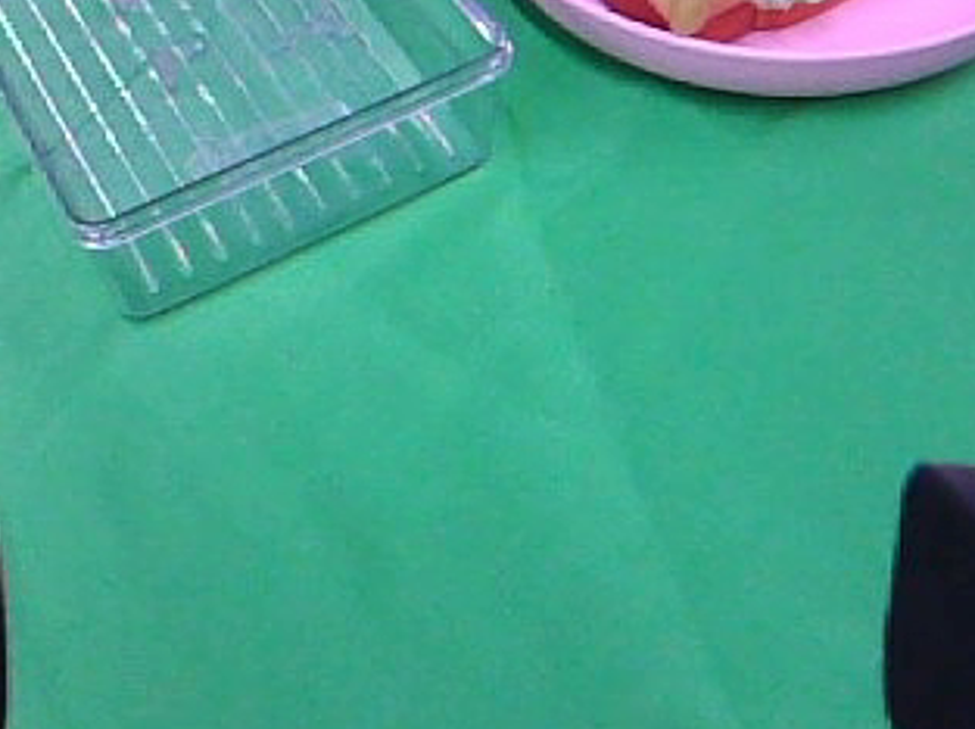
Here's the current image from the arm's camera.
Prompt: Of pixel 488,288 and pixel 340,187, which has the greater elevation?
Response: It's pixel 340,187.

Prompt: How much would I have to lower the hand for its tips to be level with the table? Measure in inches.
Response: The tips are 9.6 inches up.

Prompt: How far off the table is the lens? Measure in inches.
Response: It's 14.0 inches up.

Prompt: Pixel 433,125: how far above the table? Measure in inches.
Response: It's 1.2 inches up.

